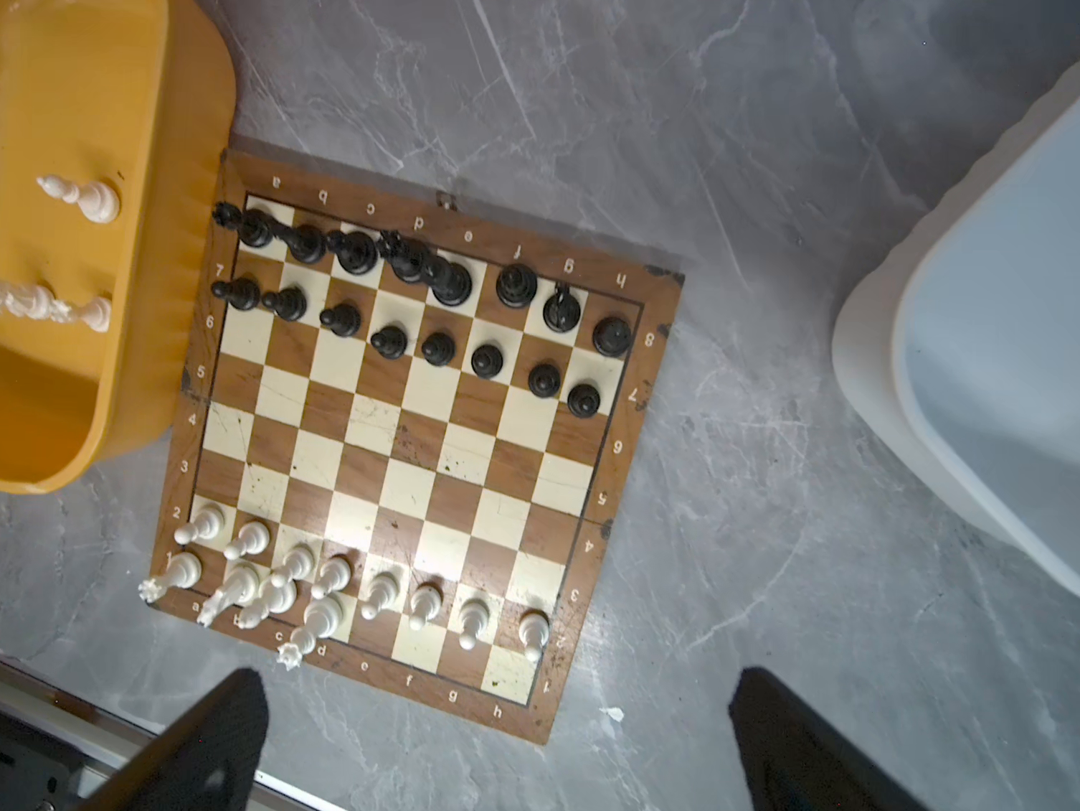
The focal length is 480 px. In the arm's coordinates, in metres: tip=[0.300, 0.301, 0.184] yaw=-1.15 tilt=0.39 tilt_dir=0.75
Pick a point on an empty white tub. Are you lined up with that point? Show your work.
Empty white tub: pixel (1053, 336)
Spot straight below the gripper: (533, 493)
Offset right in the picture ~ 0.243 m
Offset up in the picture ~ 0.072 m
Picture right, in the arm's axes = (cos(yaw), sin(yaw)) = (cos(-1.15), sin(-1.15)) = (0.408, -0.913)
Picture up, in the arm's axes = (-sin(yaw), cos(yaw)) = (0.913, 0.408)
Move = offset right * picture right + offset up * picture up = 0.243 * (0.408, -0.913) + 0.072 * (0.913, 0.408) = (0.165, -0.192) m
Goal = tip + move = (0.300, 0.301) + (0.165, -0.192) = (0.465, 0.109) m
Length of the move = sqrt(0.165**2 + (-0.192)**2) = 0.253 m
Lined up (within 0.02 m)? 0.253 >= 0.02, so no
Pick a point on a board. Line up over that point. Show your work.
Board: pixel (414, 447)
Spot straight below the gripper: (533, 493)
Offset right in the picture ~ -0.062 m
Offset up in the picture ~ 0.021 m
Picture right, in the arm's axes = (cos(yaw), sin(yaw)) = (cos(-1.15), sin(-1.15)) = (0.408, -0.913)
Picture up, in the arm's axes = (-sin(yaw), cos(yaw)) = (0.913, 0.408)
Move = offset right * picture right + offset up * picture up = -0.062 * (0.408, -0.913) + 0.021 * (0.913, 0.408) = (-0.006, 0.065) m
Goal = tip + move = (0.300, 0.301) + (-0.006, 0.065) = (0.294, 0.366) m
Length of the move = sqrt((-0.006)**2 + 0.065**2) = 0.065 m
Lined up before the move (within 0.02 m)? 0.065 >= 0.02, so no
